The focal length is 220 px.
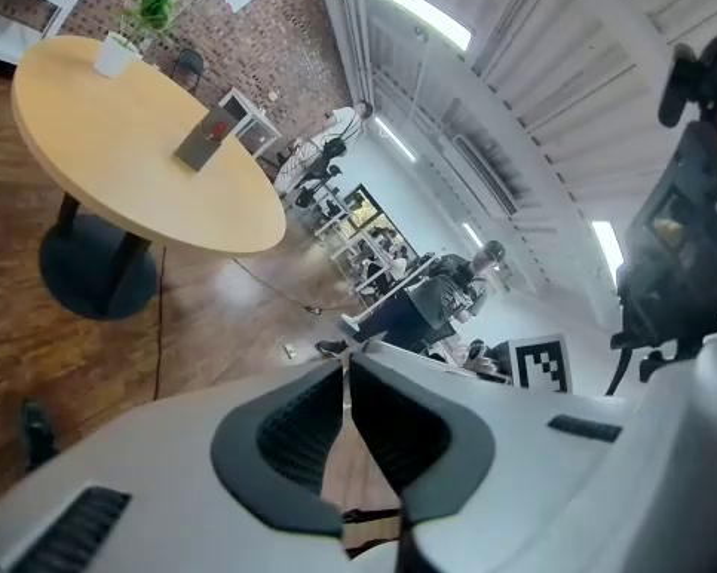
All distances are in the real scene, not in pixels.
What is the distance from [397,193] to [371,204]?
56.4cm

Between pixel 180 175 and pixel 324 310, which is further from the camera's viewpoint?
pixel 324 310

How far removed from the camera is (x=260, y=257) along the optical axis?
1911 millimetres

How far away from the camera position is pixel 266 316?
60.17 inches

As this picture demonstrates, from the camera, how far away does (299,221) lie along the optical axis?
3.572m

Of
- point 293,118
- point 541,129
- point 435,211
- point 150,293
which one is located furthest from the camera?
point 435,211

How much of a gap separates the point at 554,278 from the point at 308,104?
5.403 m

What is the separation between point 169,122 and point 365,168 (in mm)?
4414

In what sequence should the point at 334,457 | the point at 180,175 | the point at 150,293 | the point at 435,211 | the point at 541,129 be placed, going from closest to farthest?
the point at 180,175 < the point at 150,293 < the point at 334,457 < the point at 541,129 < the point at 435,211

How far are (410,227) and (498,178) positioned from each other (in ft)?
6.736

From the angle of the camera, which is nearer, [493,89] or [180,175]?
[180,175]

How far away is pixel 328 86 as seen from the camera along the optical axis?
2.970m

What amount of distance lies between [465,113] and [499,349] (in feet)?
11.022

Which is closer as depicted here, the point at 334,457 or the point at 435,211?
the point at 334,457

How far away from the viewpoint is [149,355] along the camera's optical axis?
70.0 cm

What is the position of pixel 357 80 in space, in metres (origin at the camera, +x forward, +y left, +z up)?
(3.085, -0.016, 3.759)

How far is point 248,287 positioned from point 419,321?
125.2 cm

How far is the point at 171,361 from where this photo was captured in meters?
0.779

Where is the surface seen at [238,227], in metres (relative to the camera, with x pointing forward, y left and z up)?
(0.496, 0.298, 0.139)

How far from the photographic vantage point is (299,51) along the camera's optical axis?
192.6 centimetres

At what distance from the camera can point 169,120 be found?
424mm

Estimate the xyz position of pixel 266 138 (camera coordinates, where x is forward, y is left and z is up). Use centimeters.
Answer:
(316.3, 160.1, 252.9)

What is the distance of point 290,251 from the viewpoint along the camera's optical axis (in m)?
2.556
